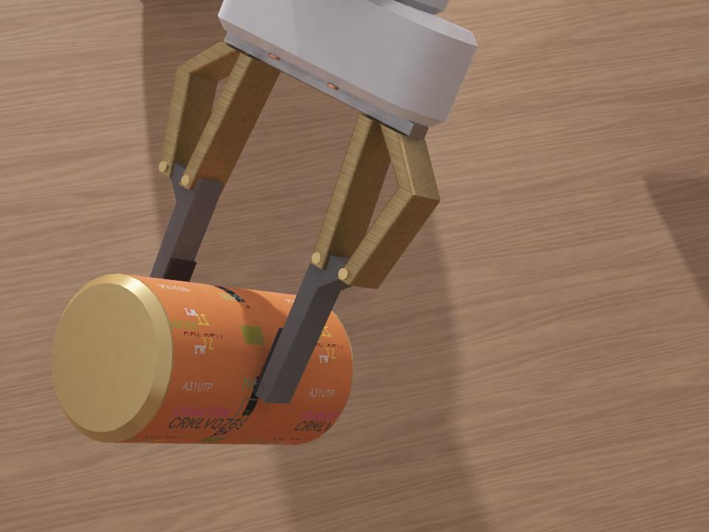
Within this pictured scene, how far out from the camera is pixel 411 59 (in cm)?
64.9

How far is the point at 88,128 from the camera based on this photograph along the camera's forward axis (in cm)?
106.3

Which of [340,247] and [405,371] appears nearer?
[340,247]

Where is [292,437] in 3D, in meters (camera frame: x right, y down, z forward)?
(-0.027, 0.073, 0.738)

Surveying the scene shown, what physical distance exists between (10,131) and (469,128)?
0.30 metres

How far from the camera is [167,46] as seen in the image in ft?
3.61

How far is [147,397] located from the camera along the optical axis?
25.77 inches

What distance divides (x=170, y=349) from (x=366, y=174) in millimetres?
103

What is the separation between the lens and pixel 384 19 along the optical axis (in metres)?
0.66

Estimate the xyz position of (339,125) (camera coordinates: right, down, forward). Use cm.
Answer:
(-1.0, -9.1, 111.2)

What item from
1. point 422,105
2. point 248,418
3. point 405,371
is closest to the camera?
point 422,105

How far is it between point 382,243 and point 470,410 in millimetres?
413

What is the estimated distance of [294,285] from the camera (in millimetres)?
1059

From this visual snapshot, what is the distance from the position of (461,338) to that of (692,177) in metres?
0.21

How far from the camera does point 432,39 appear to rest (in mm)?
647

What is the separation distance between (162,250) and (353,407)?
1.084 feet

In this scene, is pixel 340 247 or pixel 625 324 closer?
pixel 340 247

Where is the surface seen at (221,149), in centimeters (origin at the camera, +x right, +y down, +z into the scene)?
(-5.6, -4.9, 72.2)

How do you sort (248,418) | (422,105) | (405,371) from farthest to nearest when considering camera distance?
(405,371)
(248,418)
(422,105)

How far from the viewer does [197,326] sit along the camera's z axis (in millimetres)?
670

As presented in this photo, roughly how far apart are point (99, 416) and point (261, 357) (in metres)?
0.07

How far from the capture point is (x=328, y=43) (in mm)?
672
